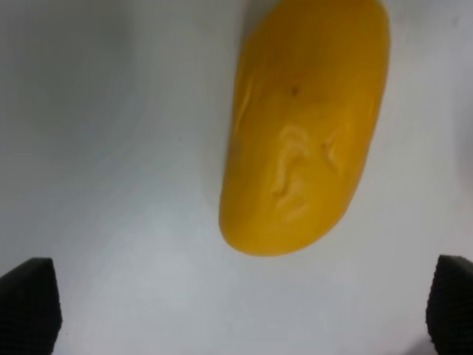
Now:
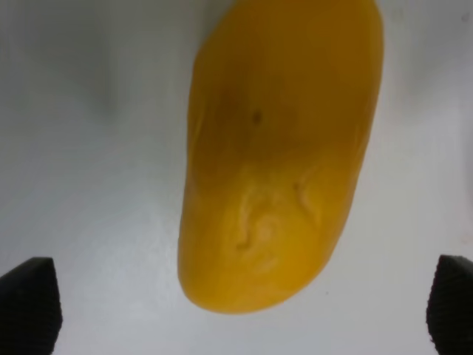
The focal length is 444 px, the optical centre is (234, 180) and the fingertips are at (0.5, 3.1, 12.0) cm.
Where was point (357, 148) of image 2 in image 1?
[371, 117]
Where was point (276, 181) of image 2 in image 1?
[308, 141]
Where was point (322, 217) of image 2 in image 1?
[344, 172]
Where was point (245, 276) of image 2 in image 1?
[282, 218]
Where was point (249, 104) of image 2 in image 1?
[289, 78]
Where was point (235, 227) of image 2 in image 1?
[273, 178]
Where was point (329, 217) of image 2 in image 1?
[350, 173]
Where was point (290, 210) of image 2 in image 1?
[318, 164]
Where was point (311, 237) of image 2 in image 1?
[335, 187]
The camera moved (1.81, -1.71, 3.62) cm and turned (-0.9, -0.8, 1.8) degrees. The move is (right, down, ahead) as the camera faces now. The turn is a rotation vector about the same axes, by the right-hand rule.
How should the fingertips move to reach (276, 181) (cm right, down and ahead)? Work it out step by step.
Match in image 1: (308, 141)
Lens distortion: small
Without the rotation = (308, 141) rotated by (0.9, 0.8, -1.8) degrees = (313, 131)
Disparity in y = 131 − 181 = -50 px
Pixels from centre = 131 − 180 = -49 px
Depth = (focal length × move down − pixels from centre × move ahead) ÷ disparity = (444 × (-1.71) − (-49) × 3.62) ÷ (-50) = (-759.24 − (-177.38)) ÷ (-50) = -581.86 ÷ (-50) = 11.6 cm
Right of the camera = (x − centre x) × depth ÷ focal length = (276 − 234) × 11.6 ÷ 444 = 1.1 cm
Down from the camera = (y − centre y) × depth ÷ focal length = (181 − 180) × 11.6 ÷ 444 = 0.0 cm
From the fingertips = (right, down, depth) − fingertips = (1.1, 0.0, 11.6) − (0.5, 3.1, 12.0) = (0.6, -3.1, -0.4) cm
Between the fingers? no
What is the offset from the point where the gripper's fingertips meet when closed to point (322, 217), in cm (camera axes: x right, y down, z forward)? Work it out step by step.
Match in image 1: (344, 172)
Lens distortion: small
Without the rotation = (344, 172) rotated by (0.9, 0.8, -1.8) degrees = (350, 161)
Disparity in y = 161 − 217 = -56 px
Pixels from centre = 161 − 180 = -19 px
Depth = (focal length × move down − pixels from centre × move ahead) ÷ disparity = (444 × (-1.71) − (-19) × 3.62) ÷ (-56) = (-759.24 − (-68.78)) ÷ (-56) = -690.46 ÷ (-56) = 12.3 cm
Right of the camera = (x − centre x) × depth ÷ focal length = (322 − 234) × 12.3 ÷ 444 = 2.4 cm
Down from the camera = (y − centre y) × depth ÷ focal length = (217 − 180) × 12.3 ÷ 444 = 1.0 cm
From the fingertips = (right, down, depth) − fingertips = (2.4, 1.0, 12.3) − (0.5, 3.1, 12.0) = (1.9, -2.1, 0.3) cm
Between the fingers? maybe
